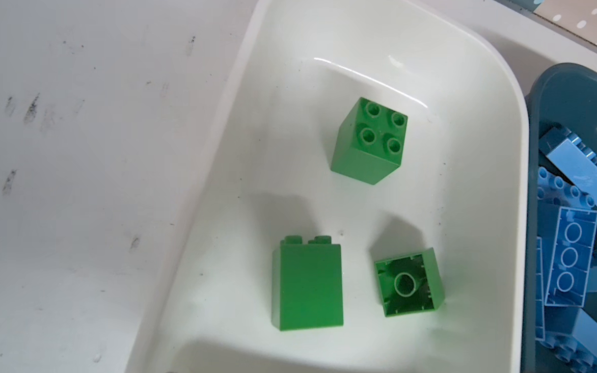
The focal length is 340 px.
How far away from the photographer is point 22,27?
21.2cm

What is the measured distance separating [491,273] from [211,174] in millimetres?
153

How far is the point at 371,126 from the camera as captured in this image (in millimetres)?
193

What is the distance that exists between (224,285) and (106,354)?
0.196 ft

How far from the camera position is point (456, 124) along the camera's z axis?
0.23m

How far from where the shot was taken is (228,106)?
153 millimetres

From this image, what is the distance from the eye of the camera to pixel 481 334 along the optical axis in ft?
0.56

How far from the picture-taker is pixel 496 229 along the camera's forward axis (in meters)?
0.18

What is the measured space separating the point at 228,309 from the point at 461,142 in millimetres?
181

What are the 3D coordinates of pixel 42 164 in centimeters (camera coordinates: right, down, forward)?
(-12.8, -1.0, 19.6)

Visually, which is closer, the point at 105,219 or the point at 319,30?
the point at 105,219

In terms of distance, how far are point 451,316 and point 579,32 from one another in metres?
0.35

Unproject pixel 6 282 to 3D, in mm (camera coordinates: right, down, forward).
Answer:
(-134, 42, 181)

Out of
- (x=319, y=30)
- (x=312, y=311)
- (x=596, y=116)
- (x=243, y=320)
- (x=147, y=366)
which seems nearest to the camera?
(x=147, y=366)

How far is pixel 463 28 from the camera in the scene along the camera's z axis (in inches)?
7.69

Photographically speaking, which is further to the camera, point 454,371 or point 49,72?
point 49,72

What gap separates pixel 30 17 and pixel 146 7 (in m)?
0.06

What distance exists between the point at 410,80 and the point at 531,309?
0.506ft

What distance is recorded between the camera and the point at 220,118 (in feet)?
0.50

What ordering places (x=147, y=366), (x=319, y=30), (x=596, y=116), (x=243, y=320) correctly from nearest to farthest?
(x=147, y=366) → (x=243, y=320) → (x=319, y=30) → (x=596, y=116)

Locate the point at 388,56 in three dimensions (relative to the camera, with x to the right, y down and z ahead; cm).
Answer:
(6.1, -8.1, 22.5)

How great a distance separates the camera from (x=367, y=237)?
0.22m

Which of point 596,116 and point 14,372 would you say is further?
point 596,116
